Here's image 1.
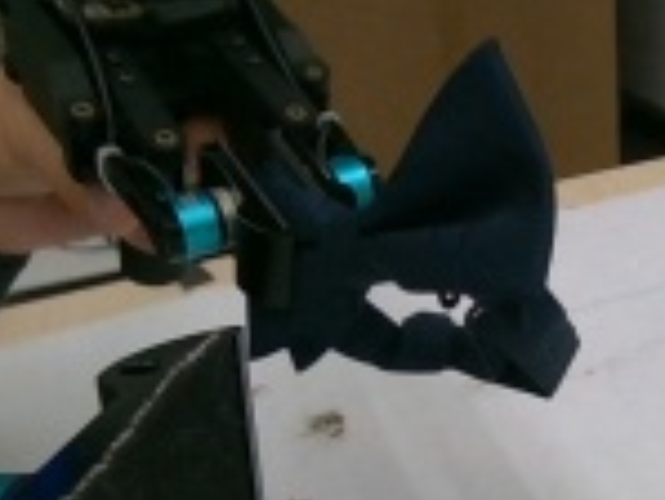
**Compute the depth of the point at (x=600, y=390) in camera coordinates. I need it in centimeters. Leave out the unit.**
44.1

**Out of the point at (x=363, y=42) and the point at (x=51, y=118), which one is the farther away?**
point at (x=363, y=42)

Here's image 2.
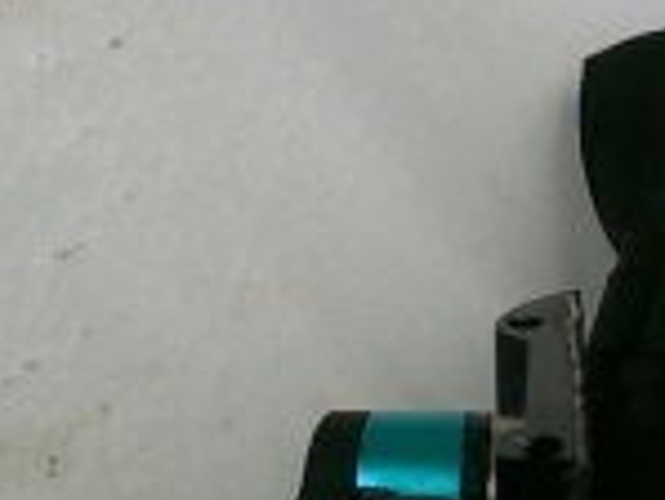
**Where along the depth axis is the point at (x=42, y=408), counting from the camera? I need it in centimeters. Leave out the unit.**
12.7

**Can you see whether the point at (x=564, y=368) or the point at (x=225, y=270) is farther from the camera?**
point at (x=225, y=270)

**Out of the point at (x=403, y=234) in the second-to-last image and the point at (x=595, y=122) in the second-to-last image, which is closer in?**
point at (x=403, y=234) in the second-to-last image

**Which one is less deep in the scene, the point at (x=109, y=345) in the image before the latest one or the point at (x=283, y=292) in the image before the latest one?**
point at (x=283, y=292) in the image before the latest one

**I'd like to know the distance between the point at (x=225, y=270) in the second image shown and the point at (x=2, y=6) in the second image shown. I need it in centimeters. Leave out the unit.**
6.0

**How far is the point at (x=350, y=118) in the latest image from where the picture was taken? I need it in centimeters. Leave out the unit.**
14.5

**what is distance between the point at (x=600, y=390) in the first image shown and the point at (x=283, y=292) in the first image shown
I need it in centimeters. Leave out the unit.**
25.1

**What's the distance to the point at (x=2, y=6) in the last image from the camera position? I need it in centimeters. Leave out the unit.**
16.4

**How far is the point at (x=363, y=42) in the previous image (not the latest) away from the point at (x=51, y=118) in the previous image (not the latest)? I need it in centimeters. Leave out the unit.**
170.7

